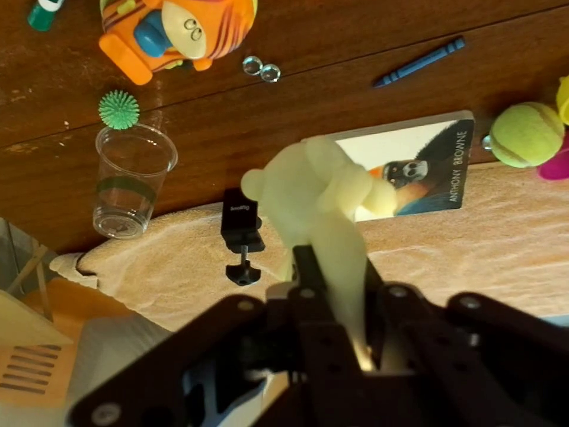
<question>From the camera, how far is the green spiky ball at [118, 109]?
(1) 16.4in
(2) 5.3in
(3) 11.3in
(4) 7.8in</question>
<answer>1</answer>
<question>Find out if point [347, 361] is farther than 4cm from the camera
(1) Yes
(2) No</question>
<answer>1</answer>
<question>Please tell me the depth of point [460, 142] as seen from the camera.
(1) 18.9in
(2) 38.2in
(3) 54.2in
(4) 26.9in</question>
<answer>1</answer>
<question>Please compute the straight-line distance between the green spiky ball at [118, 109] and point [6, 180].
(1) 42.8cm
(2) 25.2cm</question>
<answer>2</answer>
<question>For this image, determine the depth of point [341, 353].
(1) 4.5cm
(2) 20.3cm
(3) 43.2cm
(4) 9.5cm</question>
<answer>4</answer>
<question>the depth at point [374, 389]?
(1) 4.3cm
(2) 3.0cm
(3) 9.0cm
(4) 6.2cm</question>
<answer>3</answer>
